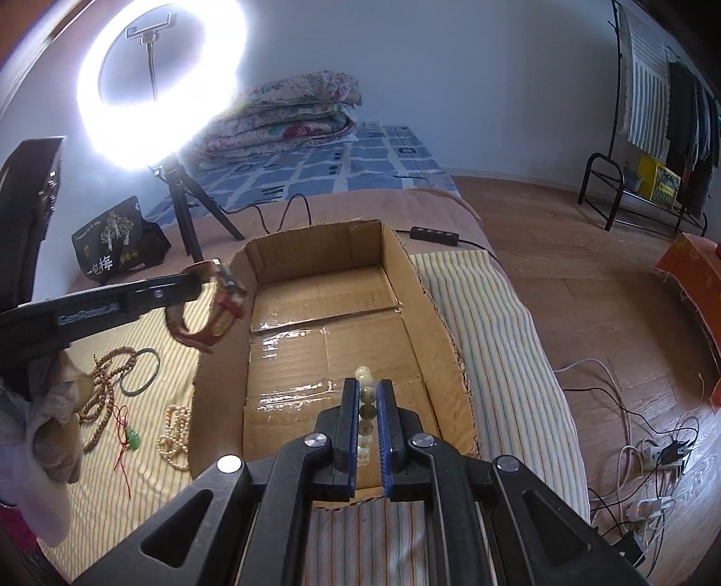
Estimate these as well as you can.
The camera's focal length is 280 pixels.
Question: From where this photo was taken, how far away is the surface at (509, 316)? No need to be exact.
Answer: About 27 centimeters

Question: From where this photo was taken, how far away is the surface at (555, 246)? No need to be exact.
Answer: About 92 centimeters

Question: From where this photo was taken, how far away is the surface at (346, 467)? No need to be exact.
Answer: About 7 centimeters

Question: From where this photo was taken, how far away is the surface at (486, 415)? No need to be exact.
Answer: About 20 centimeters

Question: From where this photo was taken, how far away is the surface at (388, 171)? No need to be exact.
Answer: About 63 centimeters

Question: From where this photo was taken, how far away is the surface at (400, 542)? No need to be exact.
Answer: About 14 centimeters

